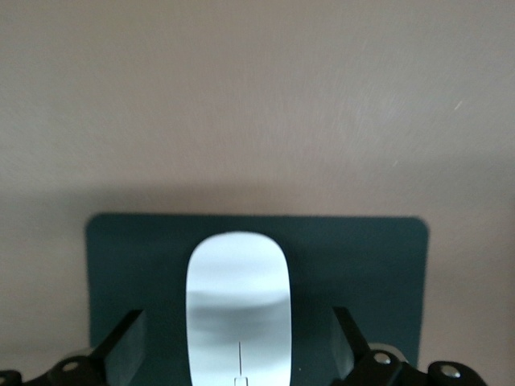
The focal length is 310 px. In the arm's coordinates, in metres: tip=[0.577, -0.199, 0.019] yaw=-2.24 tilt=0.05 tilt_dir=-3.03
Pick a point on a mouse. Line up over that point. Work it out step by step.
Mouse: at (239, 310)
Going straight down, the gripper lands at: (240, 307)
Error right in the image: about -0.001 m
Error up in the image: about -0.002 m
Image right, in the arm's axes = (cos(yaw), sin(yaw)) = (cos(-2.24), sin(-2.24)) = (-0.620, -0.784)
Image up, in the arm's axes = (-sin(yaw), cos(yaw)) = (0.784, -0.620)
Move = error right * image right + error up * image up = -0.001 * (-0.620, -0.784) + (-0.002) * (0.784, -0.620) = (-0.001, 0.002) m
Goal = tip + move = (0.577, -0.199) + (-0.001, 0.002) = (0.576, -0.197) m
Length of the move = sqrt((-0.001)^2 + 0.002^2) = 0.002 m
Lined up already (within 0.02 m)? 0.002 < 0.02, so yes
